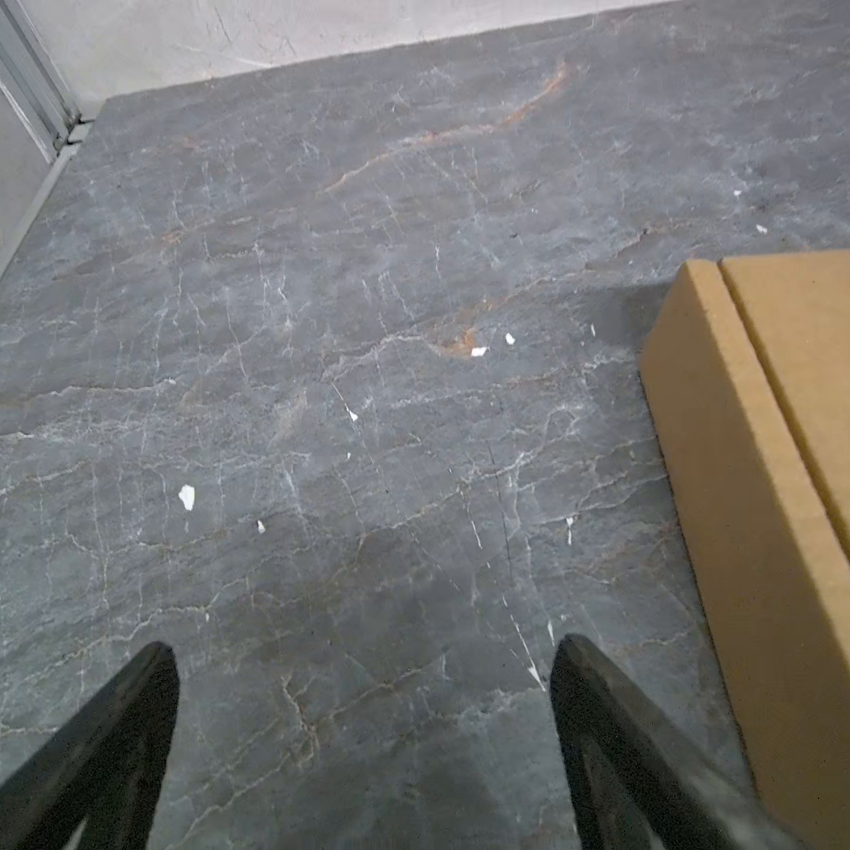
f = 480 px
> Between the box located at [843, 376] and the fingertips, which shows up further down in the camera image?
the fingertips
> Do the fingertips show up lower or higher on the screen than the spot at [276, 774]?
higher
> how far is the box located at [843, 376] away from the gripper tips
approx. 136 mm
